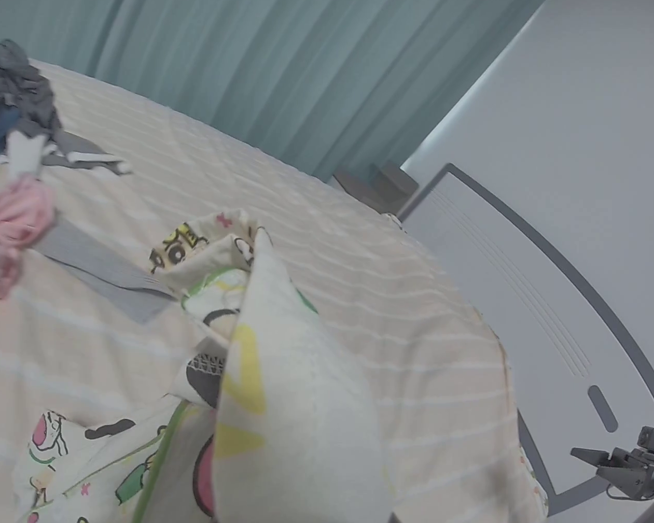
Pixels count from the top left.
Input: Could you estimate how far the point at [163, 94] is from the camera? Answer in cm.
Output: Its depth is about 102.1 centimetres.
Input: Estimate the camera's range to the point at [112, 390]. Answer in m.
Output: Depth: 0.196 metres.
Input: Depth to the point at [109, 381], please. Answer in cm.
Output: 20.0 centimetres or so.
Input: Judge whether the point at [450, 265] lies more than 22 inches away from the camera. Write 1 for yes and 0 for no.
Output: 1
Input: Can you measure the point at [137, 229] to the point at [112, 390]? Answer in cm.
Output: They're about 26.0 centimetres apart.
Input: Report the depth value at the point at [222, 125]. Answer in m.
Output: The depth is 1.210 metres.
